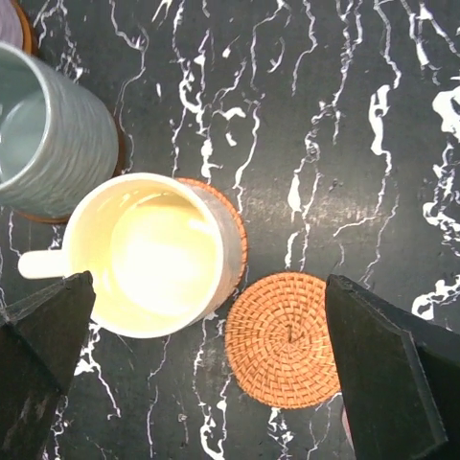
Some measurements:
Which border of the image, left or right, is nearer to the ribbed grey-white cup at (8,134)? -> Left
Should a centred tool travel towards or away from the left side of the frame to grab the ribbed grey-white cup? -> Towards
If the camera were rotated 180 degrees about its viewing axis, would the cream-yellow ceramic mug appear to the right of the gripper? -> Yes
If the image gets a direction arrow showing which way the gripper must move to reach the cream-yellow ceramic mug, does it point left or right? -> Left
